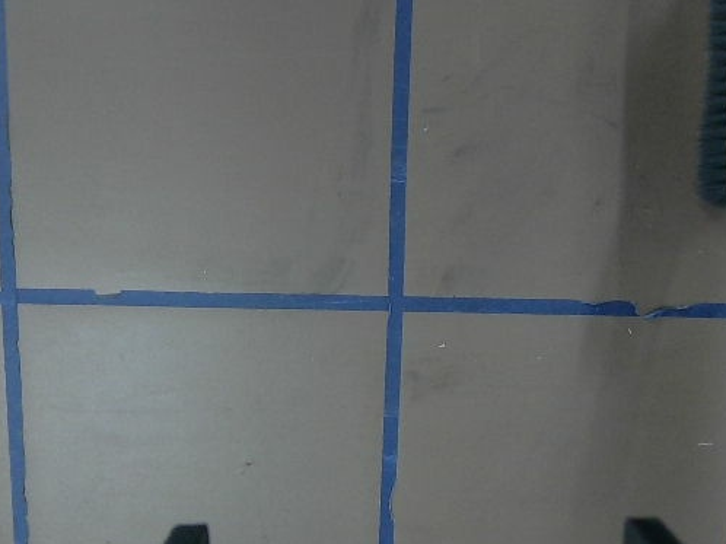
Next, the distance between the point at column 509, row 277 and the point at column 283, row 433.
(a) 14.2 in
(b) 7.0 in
b
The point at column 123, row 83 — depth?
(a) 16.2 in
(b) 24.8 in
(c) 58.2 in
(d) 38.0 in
a
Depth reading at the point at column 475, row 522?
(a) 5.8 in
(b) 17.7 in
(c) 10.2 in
b
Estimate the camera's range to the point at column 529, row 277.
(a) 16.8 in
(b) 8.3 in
a
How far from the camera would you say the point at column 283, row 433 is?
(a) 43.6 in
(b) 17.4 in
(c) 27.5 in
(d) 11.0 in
b
